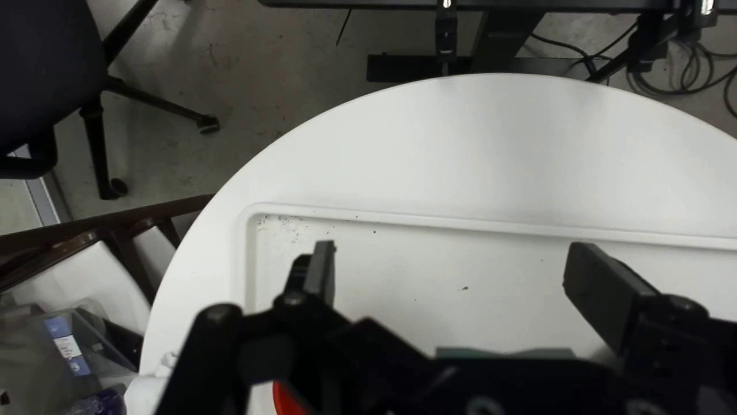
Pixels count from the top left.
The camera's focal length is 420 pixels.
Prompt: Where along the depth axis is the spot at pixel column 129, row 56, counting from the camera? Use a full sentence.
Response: The spot at pixel column 129, row 56 has a depth from the camera of 1.36m.

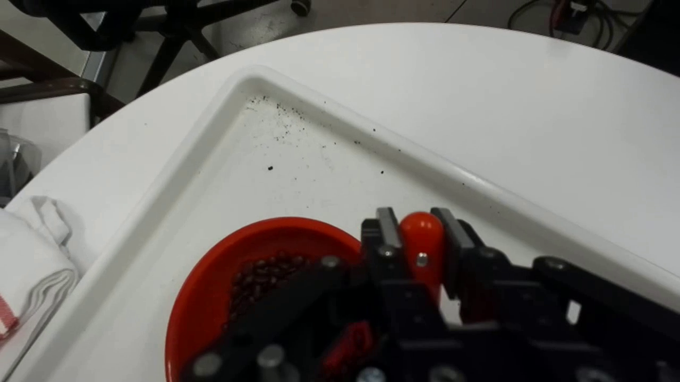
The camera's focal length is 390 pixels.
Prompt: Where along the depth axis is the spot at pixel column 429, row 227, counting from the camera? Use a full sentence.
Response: The spot at pixel column 429, row 227 has a depth from the camera of 0.15m.

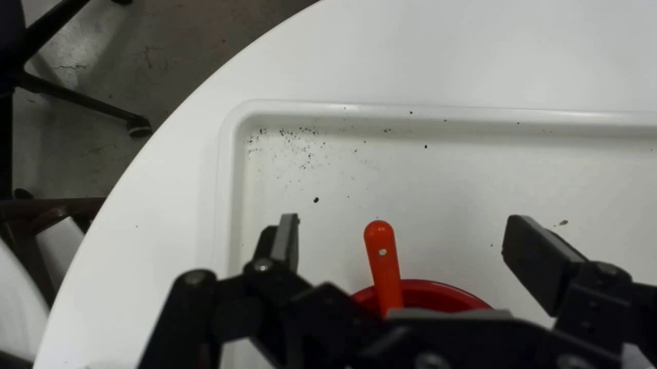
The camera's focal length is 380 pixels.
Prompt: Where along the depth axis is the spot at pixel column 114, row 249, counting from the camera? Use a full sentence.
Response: The spot at pixel column 114, row 249 has a depth from the camera of 0.31m.

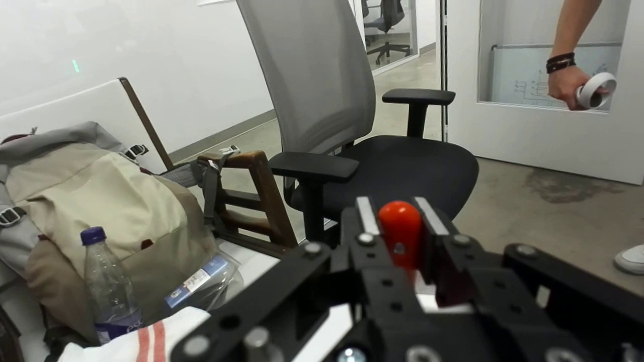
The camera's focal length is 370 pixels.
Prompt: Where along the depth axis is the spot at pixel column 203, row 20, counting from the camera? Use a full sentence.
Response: The spot at pixel column 203, row 20 has a depth from the camera of 2.82m.

